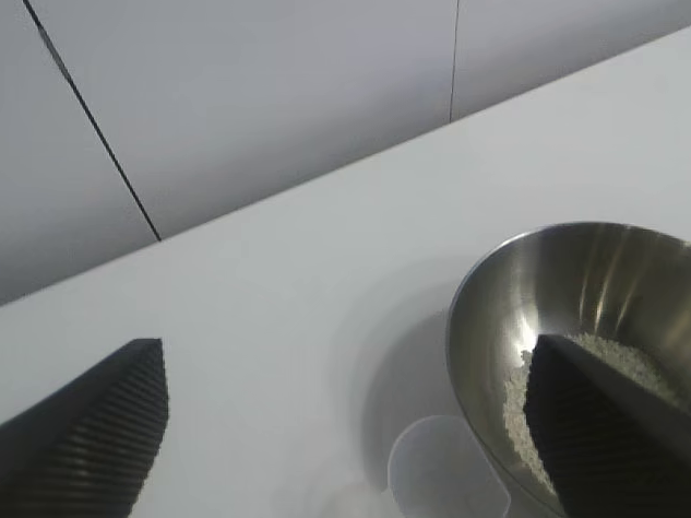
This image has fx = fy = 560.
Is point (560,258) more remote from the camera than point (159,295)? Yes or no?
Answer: No
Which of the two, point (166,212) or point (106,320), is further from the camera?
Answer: Point (166,212)
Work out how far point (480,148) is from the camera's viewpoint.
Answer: Around 22.8 inches
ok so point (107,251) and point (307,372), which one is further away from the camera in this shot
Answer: Point (107,251)
